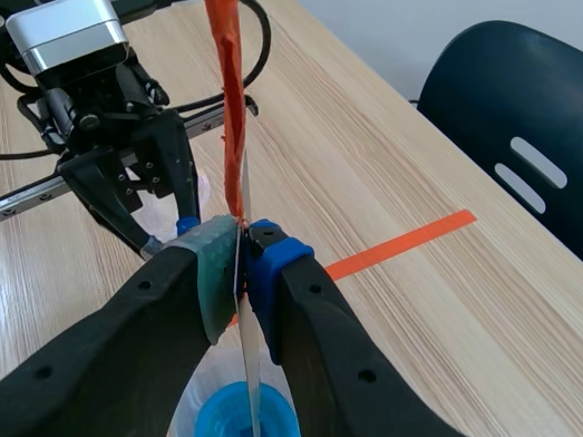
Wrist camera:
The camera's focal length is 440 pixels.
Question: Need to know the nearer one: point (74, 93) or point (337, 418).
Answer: point (337, 418)

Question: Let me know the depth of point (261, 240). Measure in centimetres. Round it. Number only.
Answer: 11

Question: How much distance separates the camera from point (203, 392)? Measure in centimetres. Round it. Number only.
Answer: 38

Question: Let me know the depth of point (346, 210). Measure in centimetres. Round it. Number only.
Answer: 52

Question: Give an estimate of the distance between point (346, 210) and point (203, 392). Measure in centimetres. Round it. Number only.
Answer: 26

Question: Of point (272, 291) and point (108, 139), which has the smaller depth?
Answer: point (272, 291)

